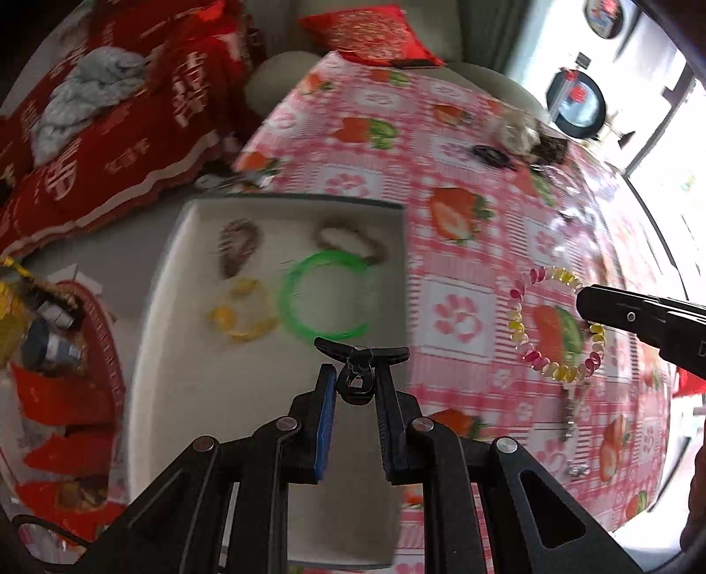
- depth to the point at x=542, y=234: 28 centimeters
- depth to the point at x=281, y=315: 21 centimeters
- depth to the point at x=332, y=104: 35 centimeters
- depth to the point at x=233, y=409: 18 centimeters
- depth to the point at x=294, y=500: 16 centimeters
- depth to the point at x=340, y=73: 40 centimeters
